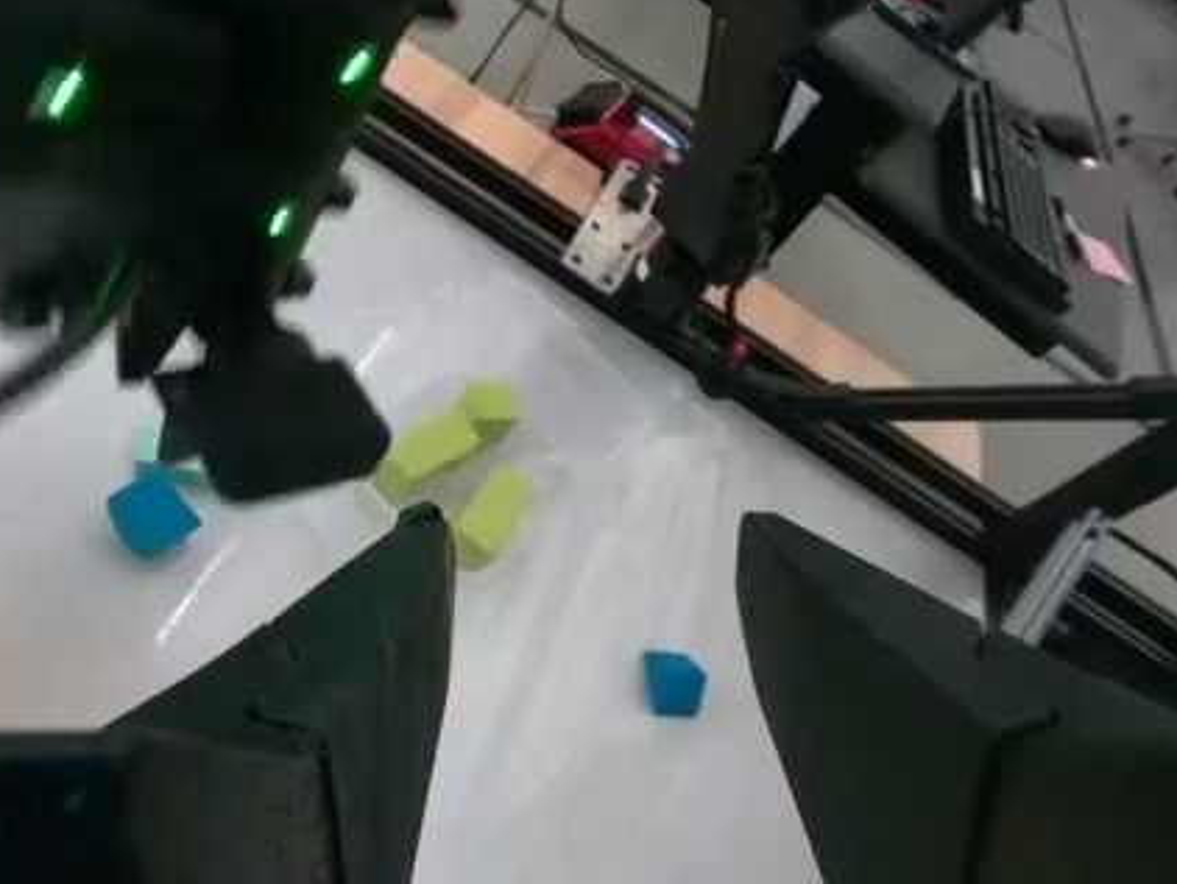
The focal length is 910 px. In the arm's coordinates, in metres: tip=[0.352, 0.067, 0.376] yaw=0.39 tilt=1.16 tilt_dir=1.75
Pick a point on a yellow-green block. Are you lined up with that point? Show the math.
Yellow-green block: pixel (439, 442)
Going straight down, the gripper lands: below the image
Error right in the image ≈ 0.084 m
Error up in the image ≈ 0.292 m
Image right, in the arm's axes = (cos(yaw), sin(yaw)) = (cos(0.39), sin(0.39)) = (0.925, 0.380)
Image up, in the arm's axes = (-sin(yaw), cos(yaw)) = (-0.380, 0.925)
Move = error right * image right + error up * image up = 0.084 * (0.925, 0.380) + 0.292 * (-0.380, 0.925) = (-0.033, 0.302) m
Goal = tip + move = (0.352, 0.067) + (-0.033, 0.302) = (0.319, 0.369) m
Distance to move = sqrt((-0.033)^2 + 0.302^2) = 0.304 m
Lined up (within 0.02 m)? 0.304 >= 0.02, so no
